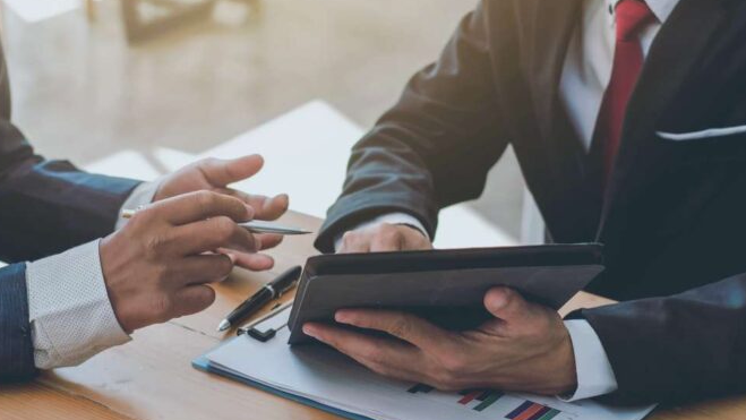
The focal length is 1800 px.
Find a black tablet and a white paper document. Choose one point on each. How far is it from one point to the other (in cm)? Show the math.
Black tablet: pixel (440, 282), depth ~ 137.2 cm
White paper document: pixel (436, 411), depth ~ 140.4 cm
Difference across the image ~ 10.0 cm
Depth difference = 140.4 - 137.2 = 3.2 cm
Straight-line distance = sqrt(difference across the image**2 + depth difference**2) = sqrt(10.0**2 + 3.2**2) = 10.5 cm
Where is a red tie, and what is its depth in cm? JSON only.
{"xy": [622, 77], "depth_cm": 179.4}
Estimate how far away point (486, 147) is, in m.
1.97
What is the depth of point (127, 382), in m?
1.44
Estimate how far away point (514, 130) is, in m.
1.93
